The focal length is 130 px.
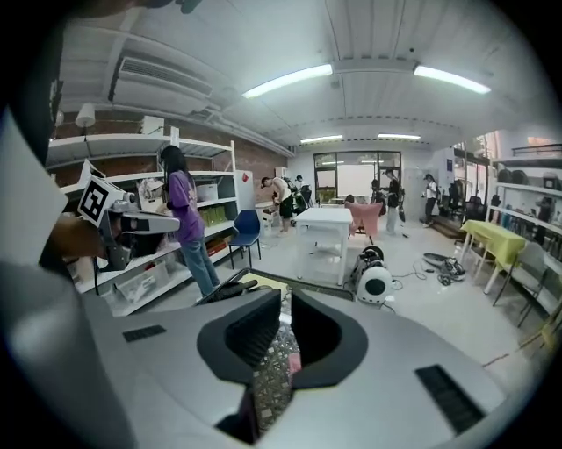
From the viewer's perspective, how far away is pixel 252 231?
2.068m

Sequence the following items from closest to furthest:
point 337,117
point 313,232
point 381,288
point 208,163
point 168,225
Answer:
point 168,225 < point 381,288 < point 313,232 < point 208,163 < point 337,117

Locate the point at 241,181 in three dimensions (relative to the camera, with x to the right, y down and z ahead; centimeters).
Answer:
(-79.6, -78.4, 227.6)

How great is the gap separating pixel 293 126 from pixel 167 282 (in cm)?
432.9

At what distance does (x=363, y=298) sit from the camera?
42.01 inches

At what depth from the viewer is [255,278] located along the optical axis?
629mm

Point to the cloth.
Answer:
[292, 359]

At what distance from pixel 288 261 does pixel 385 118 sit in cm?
396.5

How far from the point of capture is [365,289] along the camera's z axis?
1.035 meters

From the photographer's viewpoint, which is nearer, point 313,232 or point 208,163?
point 313,232

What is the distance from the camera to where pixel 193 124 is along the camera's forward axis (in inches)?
70.80

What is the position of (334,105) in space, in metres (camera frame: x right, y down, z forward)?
(1.036, -2.511, 2.114)

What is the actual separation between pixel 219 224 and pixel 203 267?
109.6cm

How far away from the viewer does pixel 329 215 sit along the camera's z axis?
147.4cm

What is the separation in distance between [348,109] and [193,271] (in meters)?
3.924

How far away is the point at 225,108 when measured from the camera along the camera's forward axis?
179.1 centimetres

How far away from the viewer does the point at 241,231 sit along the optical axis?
2.099m

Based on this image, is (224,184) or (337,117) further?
(337,117)
